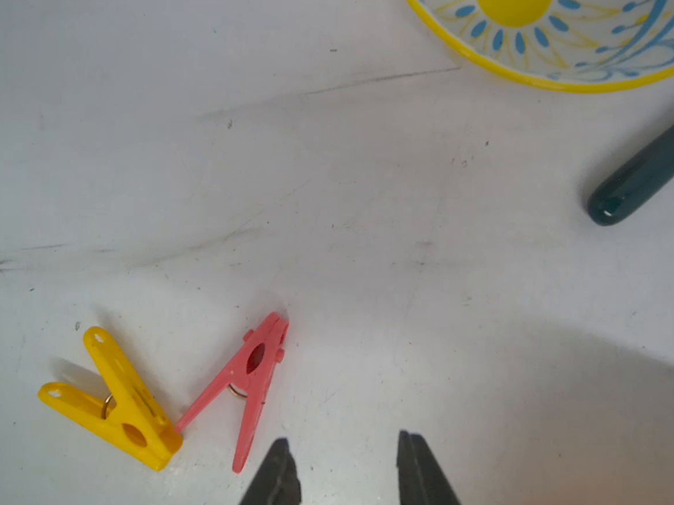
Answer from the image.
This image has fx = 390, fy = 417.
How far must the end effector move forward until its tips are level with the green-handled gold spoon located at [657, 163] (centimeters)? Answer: About 8.3 cm.
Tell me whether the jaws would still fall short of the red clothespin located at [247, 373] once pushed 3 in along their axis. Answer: Nope.
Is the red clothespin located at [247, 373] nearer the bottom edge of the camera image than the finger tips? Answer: Nope.
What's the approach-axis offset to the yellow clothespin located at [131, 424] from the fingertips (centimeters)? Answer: About 3.6 cm.
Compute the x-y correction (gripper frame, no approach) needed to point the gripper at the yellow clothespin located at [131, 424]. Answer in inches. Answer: 3.0 in left; 1.5 in down.
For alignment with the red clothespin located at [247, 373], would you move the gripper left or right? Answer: Left.
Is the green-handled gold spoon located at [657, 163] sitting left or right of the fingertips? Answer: Right.
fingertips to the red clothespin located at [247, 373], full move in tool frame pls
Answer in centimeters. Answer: 3.2 cm left; 2.1 cm down; 4.4 cm forward.
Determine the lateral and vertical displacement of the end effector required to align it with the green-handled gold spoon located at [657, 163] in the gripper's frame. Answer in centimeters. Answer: 12.5 cm right; 4.2 cm up.
